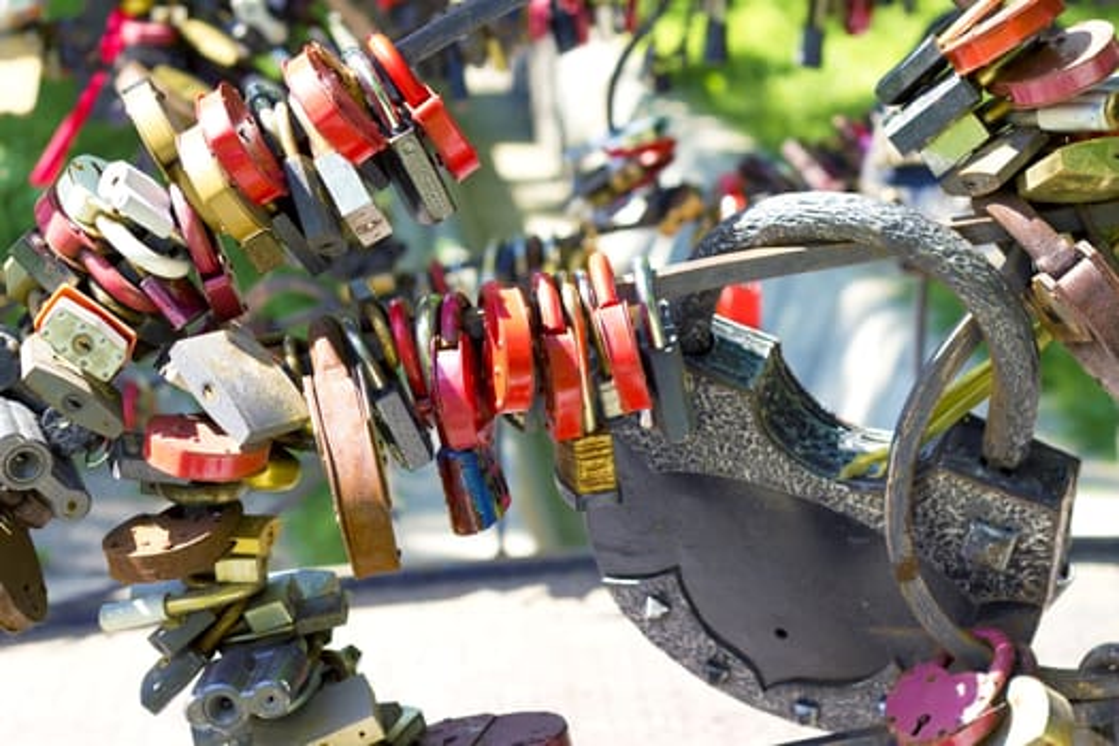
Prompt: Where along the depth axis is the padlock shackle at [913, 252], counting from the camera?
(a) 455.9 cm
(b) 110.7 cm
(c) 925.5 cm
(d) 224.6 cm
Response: (b) 110.7 cm

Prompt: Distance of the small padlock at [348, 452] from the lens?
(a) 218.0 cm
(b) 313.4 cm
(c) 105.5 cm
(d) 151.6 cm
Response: (c) 105.5 cm

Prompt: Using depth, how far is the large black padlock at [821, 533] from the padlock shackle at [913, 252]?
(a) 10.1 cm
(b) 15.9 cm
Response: (b) 15.9 cm

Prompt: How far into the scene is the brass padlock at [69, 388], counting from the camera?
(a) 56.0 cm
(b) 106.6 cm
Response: (b) 106.6 cm

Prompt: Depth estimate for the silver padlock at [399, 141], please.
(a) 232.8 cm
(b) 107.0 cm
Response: (b) 107.0 cm

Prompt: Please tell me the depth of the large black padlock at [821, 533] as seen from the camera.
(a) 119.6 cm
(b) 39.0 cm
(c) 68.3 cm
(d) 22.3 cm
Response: (a) 119.6 cm

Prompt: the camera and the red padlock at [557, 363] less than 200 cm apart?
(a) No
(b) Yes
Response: (b) Yes

